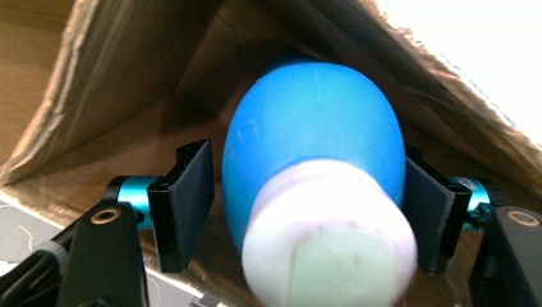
### Report the depth value at the point at 173,244. (in metres) Answer in JSON.
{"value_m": 0.071}

### How much distance separates the camera from the point at 156,106? (in metres) Answer in JSON.
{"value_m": 0.174}

### Taking 0.3 meters as the threshold, is the point at 187,91 beyond it from the camera? Answer in JSON.
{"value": false}

### camera to the point at 161,238 distance pls
(in metres) Answer in JSON.
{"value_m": 0.071}

### what depth is the point at 541,152 at
(in metres) Answer in JSON.
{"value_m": 0.073}

### Please compute the straight-line distance between the point at 541,152 and the point at 146,44. (in metres) Answer in JSON.
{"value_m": 0.132}

### Depth check: is the point at 258,131 in front of the point at 146,44 from the camera's point of view? Answer in JSON.
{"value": true}

